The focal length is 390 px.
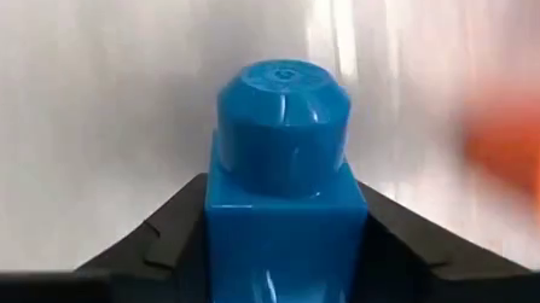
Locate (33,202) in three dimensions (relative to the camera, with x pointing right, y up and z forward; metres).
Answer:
(-0.079, -0.017, 0.124)

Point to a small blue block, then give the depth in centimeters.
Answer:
(280, 202), 7.6 centimeters

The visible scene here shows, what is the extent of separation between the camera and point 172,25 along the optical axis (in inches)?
4.37

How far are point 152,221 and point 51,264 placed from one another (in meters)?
0.08

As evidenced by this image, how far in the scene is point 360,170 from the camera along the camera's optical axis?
12.7cm

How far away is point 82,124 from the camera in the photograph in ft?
0.39

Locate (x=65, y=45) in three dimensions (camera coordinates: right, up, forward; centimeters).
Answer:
(-6.1, 3.2, 11.1)

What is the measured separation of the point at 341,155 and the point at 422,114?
0.174ft

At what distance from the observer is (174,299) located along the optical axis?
2.39 inches

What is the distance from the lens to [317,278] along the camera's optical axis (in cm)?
8.3

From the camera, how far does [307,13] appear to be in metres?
0.11

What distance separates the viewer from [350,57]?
0.12 meters

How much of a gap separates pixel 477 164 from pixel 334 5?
0.07 metres

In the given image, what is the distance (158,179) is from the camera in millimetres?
124

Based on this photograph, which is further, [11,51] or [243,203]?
[11,51]

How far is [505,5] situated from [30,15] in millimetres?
138

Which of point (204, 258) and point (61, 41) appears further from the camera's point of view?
point (61, 41)

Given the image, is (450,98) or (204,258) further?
(450,98)
